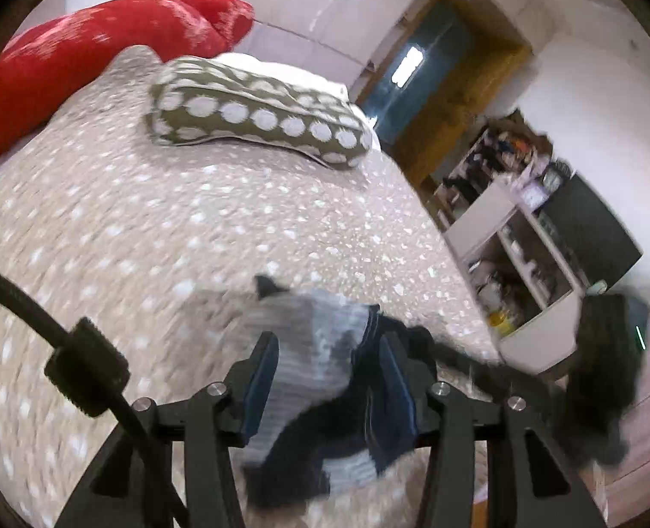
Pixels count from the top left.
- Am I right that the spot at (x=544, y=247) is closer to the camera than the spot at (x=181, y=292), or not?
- no
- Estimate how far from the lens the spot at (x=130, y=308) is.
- 16.8 centimetres
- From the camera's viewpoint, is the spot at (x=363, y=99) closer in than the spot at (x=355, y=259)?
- no
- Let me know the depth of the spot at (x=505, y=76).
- 155.9 centimetres
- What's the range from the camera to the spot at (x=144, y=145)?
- 29.2 centimetres
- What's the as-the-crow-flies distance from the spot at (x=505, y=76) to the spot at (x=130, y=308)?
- 294.3 centimetres
